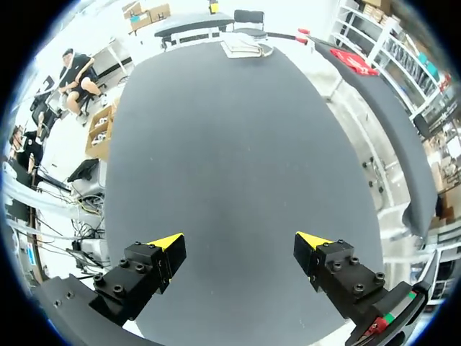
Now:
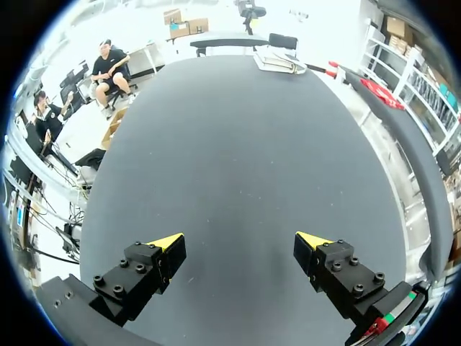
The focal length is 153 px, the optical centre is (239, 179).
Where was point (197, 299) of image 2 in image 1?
[213, 262]
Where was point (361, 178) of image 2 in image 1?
[326, 150]
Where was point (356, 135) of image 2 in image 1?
[322, 111]
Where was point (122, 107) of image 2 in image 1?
[95, 110]
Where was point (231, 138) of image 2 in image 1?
[213, 133]
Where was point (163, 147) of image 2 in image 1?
[158, 150]
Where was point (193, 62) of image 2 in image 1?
[162, 58]
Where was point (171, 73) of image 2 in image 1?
[143, 73]
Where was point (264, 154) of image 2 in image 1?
[241, 142]
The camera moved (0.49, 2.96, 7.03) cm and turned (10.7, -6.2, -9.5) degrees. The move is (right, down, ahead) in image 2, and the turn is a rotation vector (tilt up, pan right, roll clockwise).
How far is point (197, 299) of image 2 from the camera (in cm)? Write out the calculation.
Same point in image 1: (213, 262)
Lens distortion: too large to triangulate
Depth ≈ 14.5 cm
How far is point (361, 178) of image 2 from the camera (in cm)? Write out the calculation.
Same point in image 1: (326, 150)
Lens distortion: too large to triangulate
Depth ≈ 24.2 cm
